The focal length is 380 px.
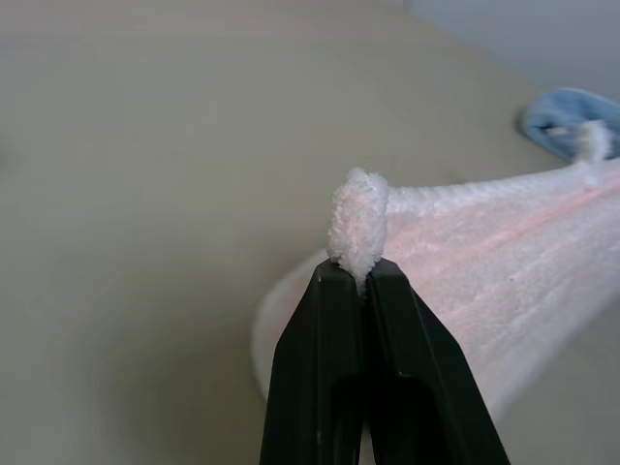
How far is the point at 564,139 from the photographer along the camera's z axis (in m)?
0.407

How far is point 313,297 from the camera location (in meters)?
0.071

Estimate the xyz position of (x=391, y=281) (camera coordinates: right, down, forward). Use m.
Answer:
(0.016, 0.009, 0.074)

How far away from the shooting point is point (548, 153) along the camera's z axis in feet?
1.395

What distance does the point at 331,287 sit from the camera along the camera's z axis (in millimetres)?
73

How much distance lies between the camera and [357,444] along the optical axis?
65mm

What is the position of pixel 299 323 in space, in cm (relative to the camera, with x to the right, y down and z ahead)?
(-0.2, 1.6, 6.8)

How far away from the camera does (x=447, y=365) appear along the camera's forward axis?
6.2 centimetres

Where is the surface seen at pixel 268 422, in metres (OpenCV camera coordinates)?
(-0.006, 0.028, 0.056)

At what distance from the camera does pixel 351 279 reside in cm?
7.6

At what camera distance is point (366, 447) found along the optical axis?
0.072 m

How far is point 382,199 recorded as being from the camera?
86 millimetres
